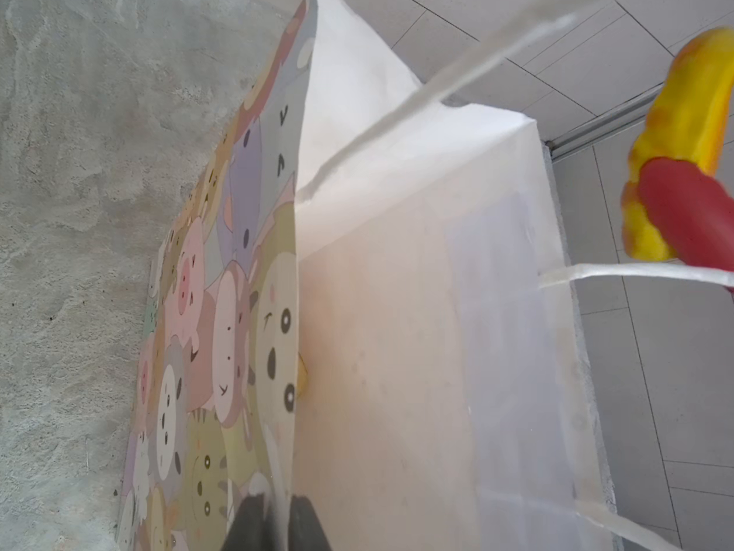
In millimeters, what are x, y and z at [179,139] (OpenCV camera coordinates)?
(-181, -123, 351)

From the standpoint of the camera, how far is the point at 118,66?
0.326 metres

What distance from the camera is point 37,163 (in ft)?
0.864

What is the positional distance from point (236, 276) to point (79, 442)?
23.8 cm

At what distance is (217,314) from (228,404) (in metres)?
0.032

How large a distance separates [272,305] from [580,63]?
77.1cm

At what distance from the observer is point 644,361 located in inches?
30.65

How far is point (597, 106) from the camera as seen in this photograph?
2.680 feet

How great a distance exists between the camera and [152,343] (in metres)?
0.231

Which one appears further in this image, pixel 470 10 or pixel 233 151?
pixel 470 10

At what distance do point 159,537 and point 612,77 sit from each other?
2.830 feet

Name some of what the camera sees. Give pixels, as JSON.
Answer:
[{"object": "paper bag", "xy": [401, 342]}]

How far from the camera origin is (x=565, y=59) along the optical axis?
0.699 meters

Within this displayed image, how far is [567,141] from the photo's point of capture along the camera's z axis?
89.3 centimetres

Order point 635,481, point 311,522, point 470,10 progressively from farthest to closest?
point 635,481 → point 470,10 → point 311,522

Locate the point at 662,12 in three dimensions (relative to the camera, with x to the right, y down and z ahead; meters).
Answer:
(0.384, -0.331, 0.644)

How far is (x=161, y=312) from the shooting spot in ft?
0.725

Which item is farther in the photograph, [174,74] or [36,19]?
[174,74]
